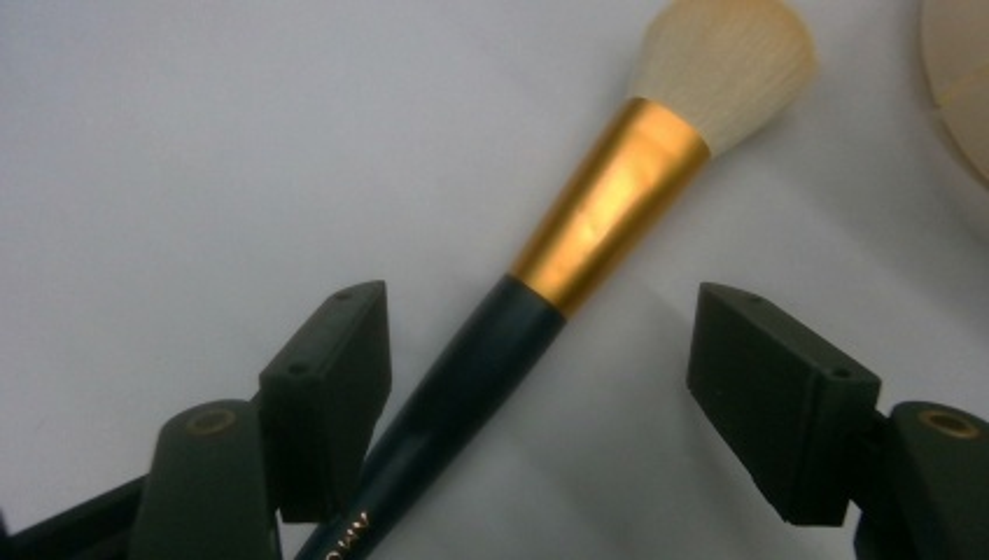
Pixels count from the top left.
**Would cropping away the left half of this picture keep the gold ferrule in view?**
yes

**If someone looks at a mirrored copy of this photo, which side, left or right, should they search for the gold ferrule?**
left

